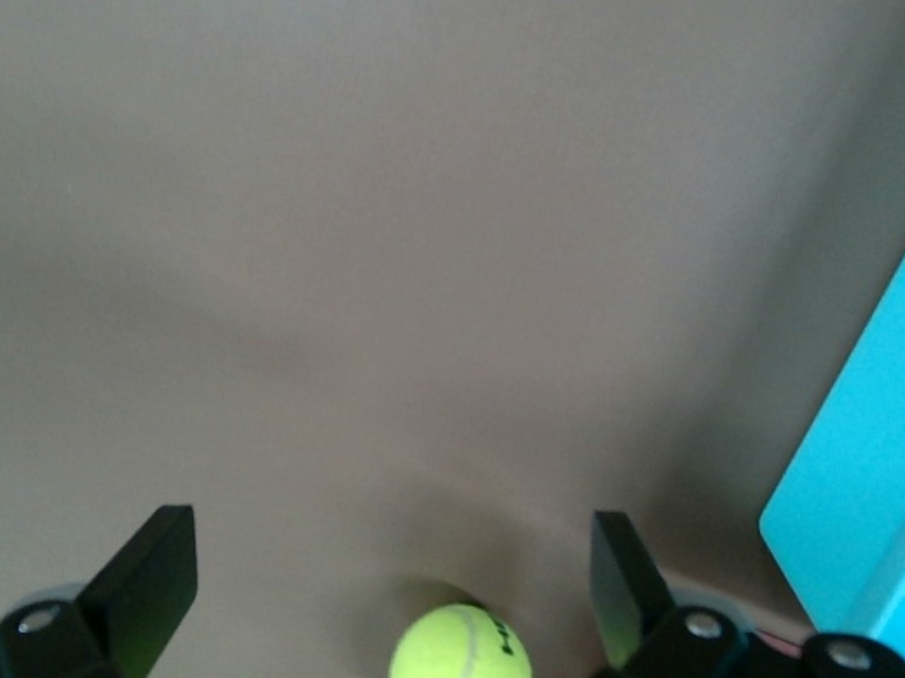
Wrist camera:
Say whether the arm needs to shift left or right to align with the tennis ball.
right
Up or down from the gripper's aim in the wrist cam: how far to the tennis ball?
down 118 millimeters
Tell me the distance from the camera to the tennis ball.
about 295 millimeters
